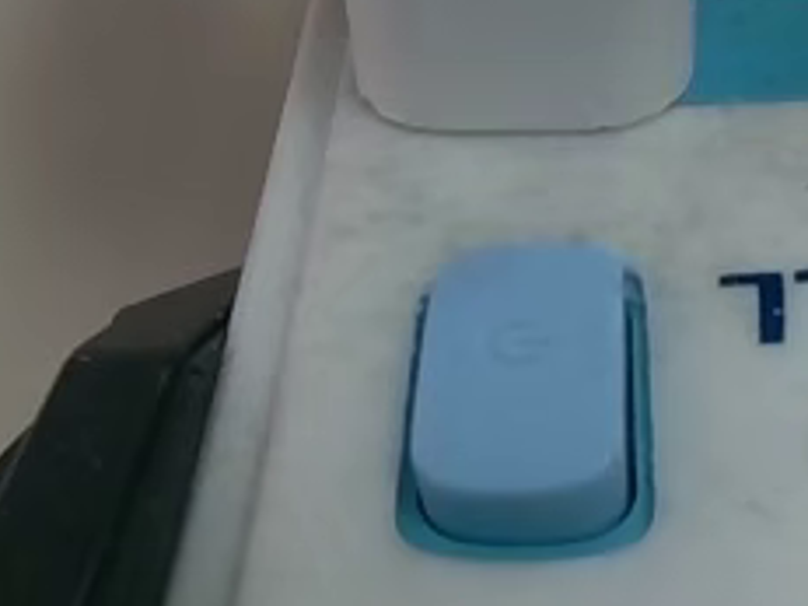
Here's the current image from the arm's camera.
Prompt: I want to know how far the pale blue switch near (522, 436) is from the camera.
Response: 2.6 inches

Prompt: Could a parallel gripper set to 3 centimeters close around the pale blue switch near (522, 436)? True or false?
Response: true

